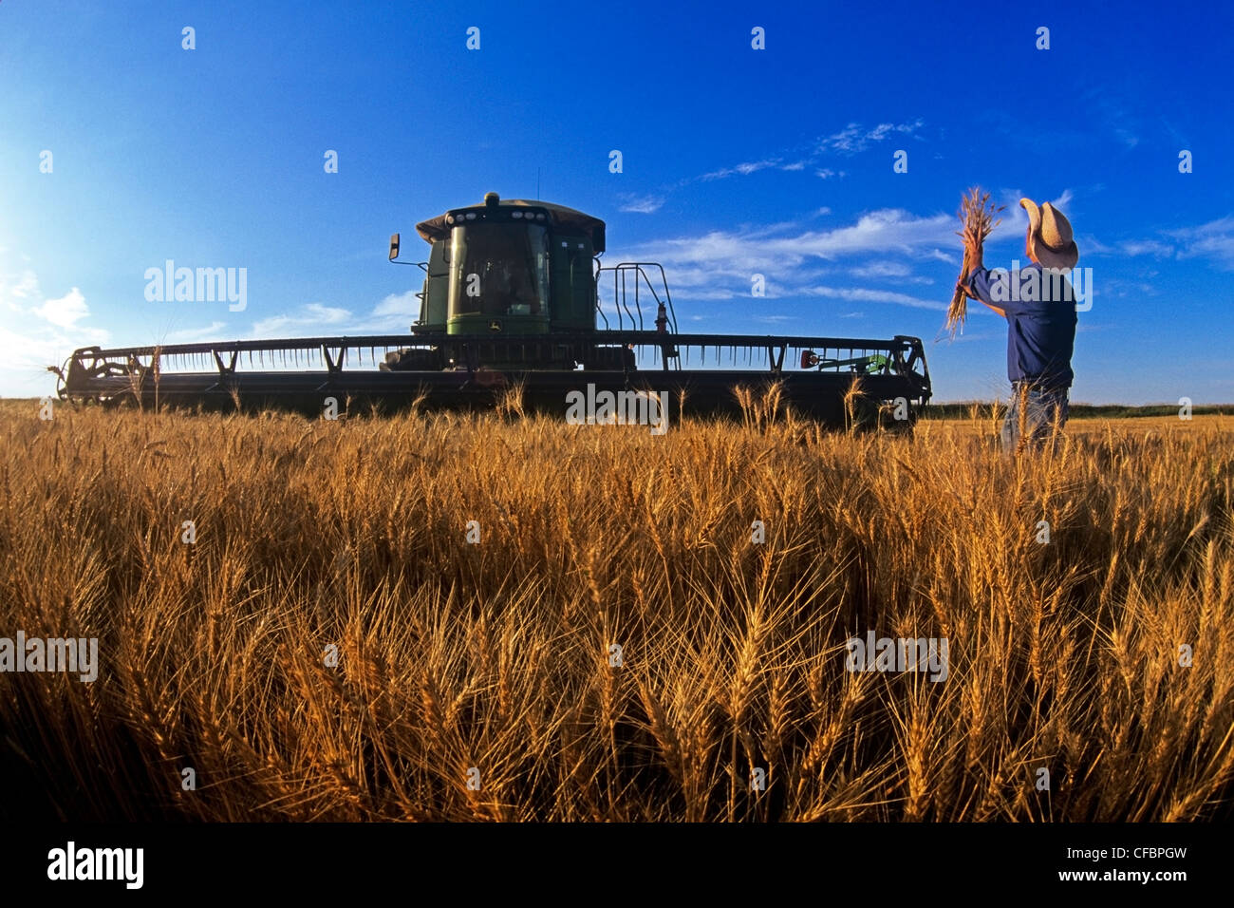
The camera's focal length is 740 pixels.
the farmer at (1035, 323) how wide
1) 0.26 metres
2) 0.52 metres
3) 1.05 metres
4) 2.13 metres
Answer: 2)
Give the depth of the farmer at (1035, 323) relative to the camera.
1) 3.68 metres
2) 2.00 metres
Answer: 1)
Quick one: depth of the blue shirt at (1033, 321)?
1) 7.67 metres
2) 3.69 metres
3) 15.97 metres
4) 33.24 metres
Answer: 2)
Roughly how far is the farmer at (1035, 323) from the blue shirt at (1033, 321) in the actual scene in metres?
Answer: 0.01 metres
